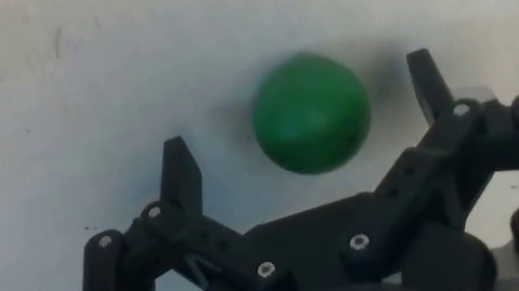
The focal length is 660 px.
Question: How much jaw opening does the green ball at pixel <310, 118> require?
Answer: Approximately 0.041 meters.

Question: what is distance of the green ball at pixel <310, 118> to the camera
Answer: Approximately 0.224 meters.

